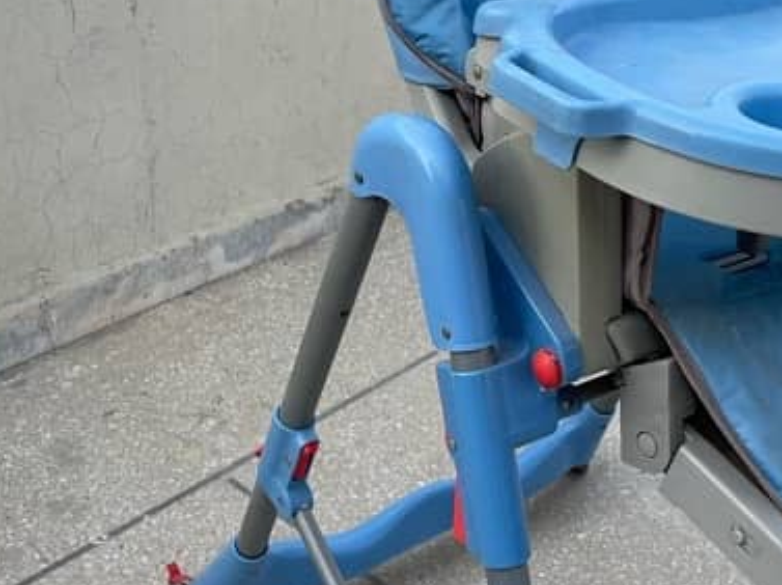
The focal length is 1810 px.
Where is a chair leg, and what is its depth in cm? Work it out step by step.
Position in the image: (320, 345)
Endpoints: (249, 556), (370, 200)
Size in pixels = √((370 - 249)² + (556 - 200)²) = 376 px
Actual size ≈ 31.7 cm
Depth = focal length · actual size / size in pixels = 1810 · 31.7 / 376 = 152.6 cm
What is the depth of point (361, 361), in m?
2.252
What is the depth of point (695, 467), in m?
1.270
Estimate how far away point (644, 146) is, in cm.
112.3
